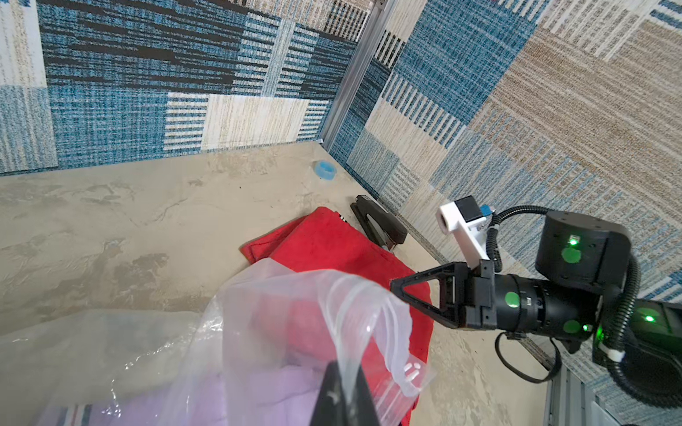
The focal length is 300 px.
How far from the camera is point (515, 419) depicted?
18.12 inches

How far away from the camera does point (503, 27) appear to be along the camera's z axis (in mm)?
547

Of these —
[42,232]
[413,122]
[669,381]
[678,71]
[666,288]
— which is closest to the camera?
[669,381]

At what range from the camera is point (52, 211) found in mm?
371

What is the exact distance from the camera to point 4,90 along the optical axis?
0.343 meters

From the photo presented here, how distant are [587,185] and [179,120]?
728 millimetres

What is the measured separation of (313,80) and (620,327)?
26.28 inches

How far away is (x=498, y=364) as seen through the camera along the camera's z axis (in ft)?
1.723

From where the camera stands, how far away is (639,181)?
0.471 metres

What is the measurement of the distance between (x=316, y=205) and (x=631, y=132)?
0.555 metres

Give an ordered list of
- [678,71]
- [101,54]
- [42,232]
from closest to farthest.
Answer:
[42,232] → [101,54] → [678,71]

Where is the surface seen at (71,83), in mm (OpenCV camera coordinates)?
(-347, -157, 382)

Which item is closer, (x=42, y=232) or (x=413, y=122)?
(x=42, y=232)

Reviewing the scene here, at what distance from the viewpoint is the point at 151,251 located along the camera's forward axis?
0.393m

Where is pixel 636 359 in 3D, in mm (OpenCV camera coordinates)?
(261, 121, 260)

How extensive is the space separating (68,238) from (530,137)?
73.3cm

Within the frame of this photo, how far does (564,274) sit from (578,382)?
46.5 centimetres

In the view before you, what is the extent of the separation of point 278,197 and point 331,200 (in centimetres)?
13.0

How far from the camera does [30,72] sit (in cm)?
34.8

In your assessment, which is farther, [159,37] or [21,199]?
[159,37]

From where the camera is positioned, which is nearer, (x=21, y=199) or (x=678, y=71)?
(x=21, y=199)

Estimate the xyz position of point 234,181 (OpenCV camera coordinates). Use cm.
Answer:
(-20.3, -5.6, 56.5)

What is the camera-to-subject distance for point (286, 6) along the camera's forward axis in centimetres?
52.4
